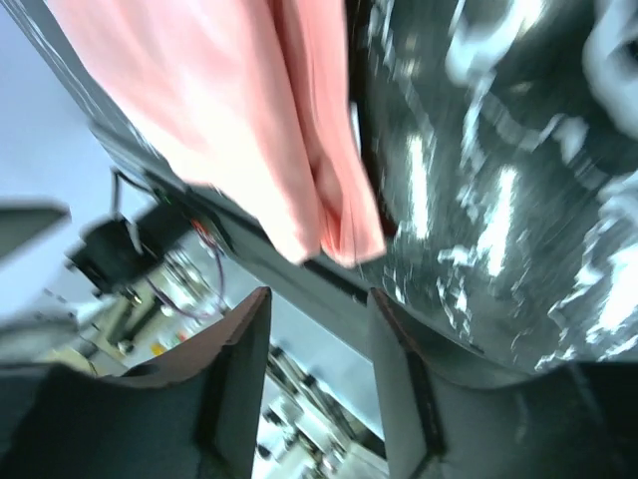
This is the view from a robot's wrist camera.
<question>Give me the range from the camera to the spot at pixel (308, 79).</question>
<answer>Estimated at 0.165 metres.</answer>
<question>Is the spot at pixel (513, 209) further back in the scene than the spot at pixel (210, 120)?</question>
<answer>No.</answer>
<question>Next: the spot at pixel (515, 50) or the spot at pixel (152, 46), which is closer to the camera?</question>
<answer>Looks like the spot at pixel (515, 50).</answer>
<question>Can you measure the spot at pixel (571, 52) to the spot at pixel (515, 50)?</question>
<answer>Just about 0.014 metres.</answer>
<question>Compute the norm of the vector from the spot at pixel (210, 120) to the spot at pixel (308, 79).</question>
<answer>Somewhere around 0.058 metres.</answer>
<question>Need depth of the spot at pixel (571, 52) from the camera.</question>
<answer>Around 0.100 metres.</answer>
